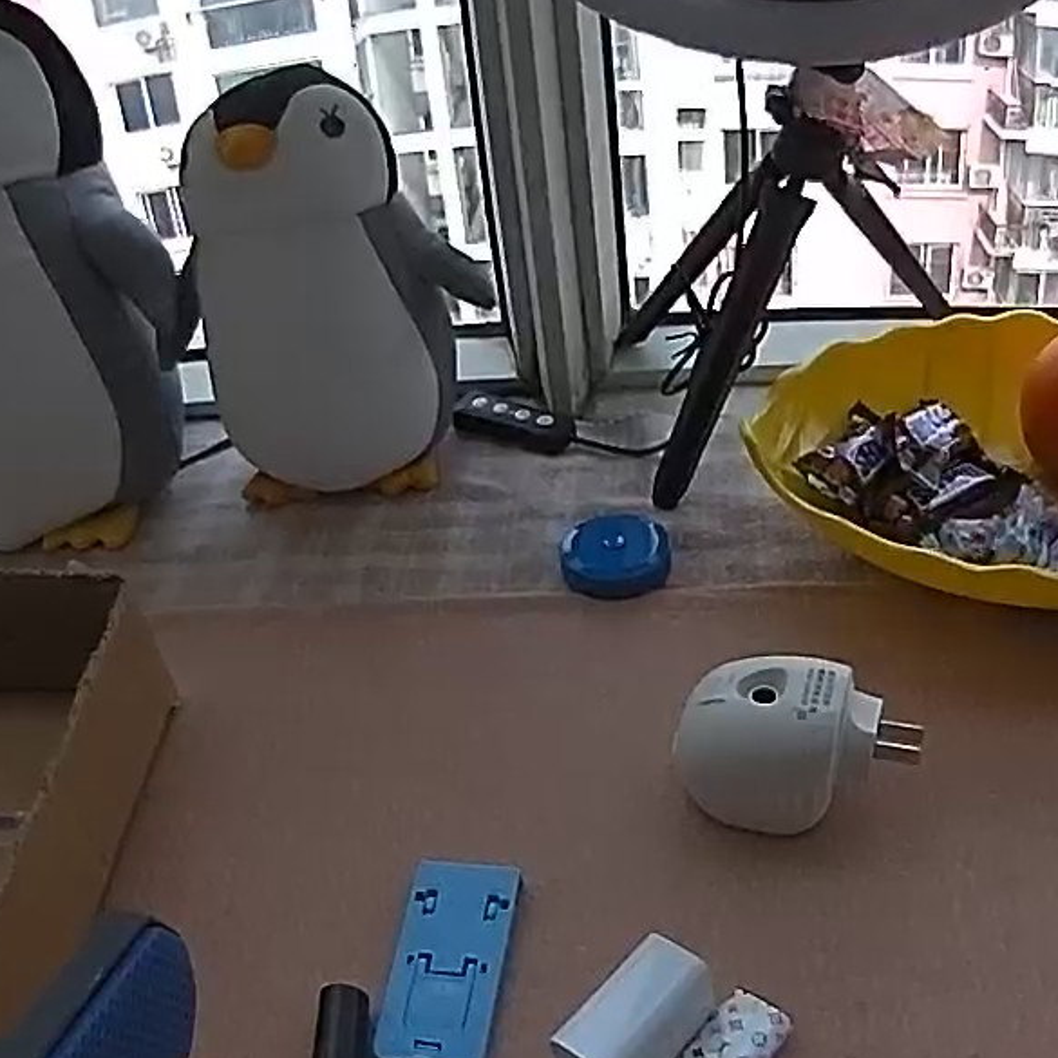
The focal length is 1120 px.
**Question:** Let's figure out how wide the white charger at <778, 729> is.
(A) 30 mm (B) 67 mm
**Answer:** B

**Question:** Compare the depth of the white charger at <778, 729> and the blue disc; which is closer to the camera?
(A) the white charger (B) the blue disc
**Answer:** A

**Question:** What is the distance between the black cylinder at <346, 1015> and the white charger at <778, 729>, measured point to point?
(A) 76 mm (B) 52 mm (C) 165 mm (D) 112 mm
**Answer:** C

